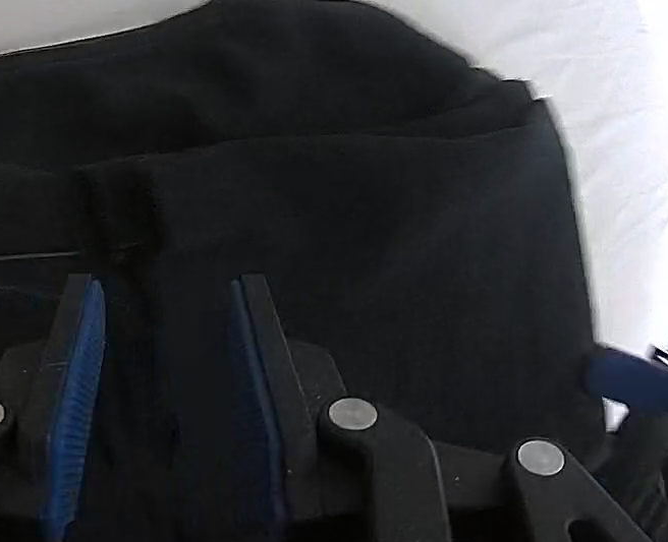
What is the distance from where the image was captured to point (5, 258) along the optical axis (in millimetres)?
177

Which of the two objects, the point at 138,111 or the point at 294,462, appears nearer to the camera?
the point at 294,462

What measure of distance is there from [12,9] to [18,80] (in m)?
0.041

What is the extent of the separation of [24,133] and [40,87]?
0.019 m

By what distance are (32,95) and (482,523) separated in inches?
7.67

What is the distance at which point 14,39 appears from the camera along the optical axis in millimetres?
206

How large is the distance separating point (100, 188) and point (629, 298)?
0.483 metres

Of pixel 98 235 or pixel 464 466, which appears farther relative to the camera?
pixel 98 235

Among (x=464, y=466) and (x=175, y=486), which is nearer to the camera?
(x=464, y=466)

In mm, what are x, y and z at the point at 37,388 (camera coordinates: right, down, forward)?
(-41, 18, 82)

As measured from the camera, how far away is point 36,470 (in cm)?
7.0

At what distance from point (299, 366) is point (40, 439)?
0.041m

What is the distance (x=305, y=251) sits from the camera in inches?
9.66

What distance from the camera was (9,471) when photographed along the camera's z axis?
0.070 metres

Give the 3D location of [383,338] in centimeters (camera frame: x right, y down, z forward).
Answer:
(2.2, 2.9, 26.7)

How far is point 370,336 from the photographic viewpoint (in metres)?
0.263

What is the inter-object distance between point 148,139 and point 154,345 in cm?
7.5

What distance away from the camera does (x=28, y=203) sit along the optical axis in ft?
0.596

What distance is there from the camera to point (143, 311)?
0.674 ft

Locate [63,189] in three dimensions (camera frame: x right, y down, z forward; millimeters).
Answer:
(-88, -25, 190)

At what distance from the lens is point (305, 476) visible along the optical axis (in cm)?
7.8
